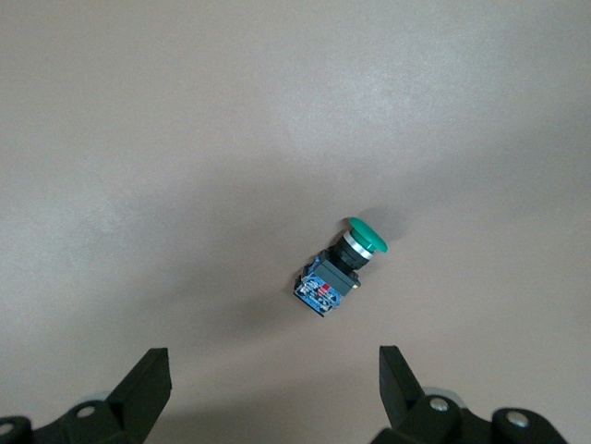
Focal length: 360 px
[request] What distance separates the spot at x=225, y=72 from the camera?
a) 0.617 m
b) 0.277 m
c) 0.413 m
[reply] b)
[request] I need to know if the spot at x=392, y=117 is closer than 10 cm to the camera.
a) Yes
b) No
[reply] b)
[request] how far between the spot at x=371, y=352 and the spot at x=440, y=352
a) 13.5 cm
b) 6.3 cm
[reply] b)
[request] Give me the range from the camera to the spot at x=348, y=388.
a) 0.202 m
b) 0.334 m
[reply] b)
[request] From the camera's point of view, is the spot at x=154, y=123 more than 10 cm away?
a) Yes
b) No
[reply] a)
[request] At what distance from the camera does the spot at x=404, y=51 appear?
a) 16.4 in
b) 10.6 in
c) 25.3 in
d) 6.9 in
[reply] b)
